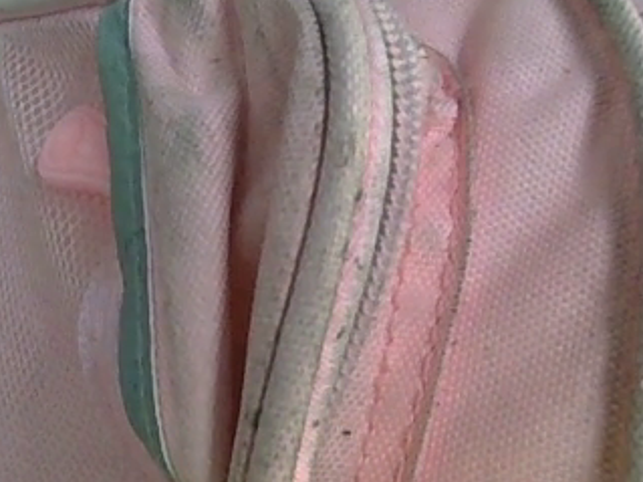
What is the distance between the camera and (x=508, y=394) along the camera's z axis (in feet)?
0.332

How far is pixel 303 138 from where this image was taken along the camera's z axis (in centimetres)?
8.5

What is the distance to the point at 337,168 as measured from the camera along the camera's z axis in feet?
0.268

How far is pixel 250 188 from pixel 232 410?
0.027 meters

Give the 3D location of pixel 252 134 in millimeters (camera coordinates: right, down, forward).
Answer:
(-8, -13, 97)

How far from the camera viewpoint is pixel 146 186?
0.328 feet

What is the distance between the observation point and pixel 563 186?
109mm

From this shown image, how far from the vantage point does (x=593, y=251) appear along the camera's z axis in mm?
104

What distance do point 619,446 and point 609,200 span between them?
0.104 feet

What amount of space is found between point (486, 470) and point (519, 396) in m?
0.010

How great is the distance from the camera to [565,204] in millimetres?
108

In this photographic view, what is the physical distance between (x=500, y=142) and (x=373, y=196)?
0.038 m

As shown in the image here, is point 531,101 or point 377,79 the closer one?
point 377,79

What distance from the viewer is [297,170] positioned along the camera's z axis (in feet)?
0.275

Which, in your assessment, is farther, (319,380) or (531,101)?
(531,101)

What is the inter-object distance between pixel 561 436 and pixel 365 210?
39 millimetres

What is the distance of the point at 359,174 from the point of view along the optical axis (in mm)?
82

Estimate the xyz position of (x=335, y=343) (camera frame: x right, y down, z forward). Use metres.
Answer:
(0.001, 0.010, 0.079)

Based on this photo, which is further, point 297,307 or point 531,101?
point 531,101

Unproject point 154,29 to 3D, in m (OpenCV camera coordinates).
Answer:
(-0.023, -0.029, 0.109)
